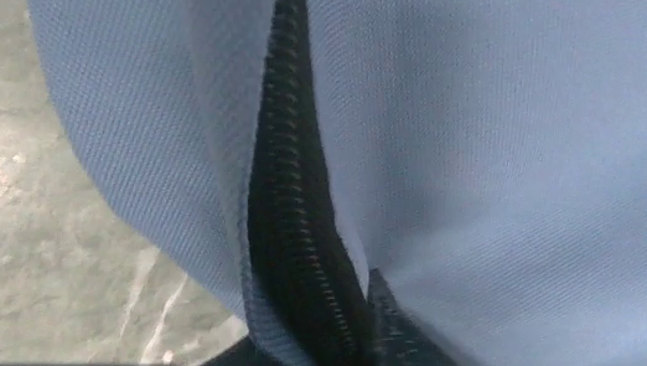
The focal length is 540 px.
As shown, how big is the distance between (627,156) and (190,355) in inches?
7.18

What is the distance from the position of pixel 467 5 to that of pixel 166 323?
14.2cm

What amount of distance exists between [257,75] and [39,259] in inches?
4.01

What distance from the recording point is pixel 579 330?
214 mm

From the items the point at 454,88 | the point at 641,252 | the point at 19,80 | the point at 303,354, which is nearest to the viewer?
the point at 303,354

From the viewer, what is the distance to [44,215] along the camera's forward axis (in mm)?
157

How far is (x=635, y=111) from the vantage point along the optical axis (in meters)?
0.19

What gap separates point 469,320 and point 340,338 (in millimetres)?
118

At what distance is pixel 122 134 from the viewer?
0.438 ft

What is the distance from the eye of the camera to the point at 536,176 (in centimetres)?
18.5

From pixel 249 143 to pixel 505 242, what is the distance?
119mm

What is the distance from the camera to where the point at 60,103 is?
0.447 ft

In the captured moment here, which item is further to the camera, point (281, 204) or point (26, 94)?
point (26, 94)

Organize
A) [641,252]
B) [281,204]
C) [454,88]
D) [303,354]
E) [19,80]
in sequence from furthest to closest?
[641,252] → [454,88] → [19,80] → [281,204] → [303,354]

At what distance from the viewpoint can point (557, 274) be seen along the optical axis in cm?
19.8

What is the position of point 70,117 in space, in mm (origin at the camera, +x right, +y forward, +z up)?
(-61, 136, 16)

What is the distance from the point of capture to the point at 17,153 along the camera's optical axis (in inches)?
5.83

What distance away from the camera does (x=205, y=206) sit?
0.436 ft

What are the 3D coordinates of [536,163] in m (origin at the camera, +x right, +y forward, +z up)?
(0.075, 0.184, 0.007)

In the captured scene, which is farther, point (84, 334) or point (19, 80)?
point (84, 334)

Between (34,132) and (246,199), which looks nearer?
(246,199)

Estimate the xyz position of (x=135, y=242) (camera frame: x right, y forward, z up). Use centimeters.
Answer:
(-5.7, 17.0, -1.9)
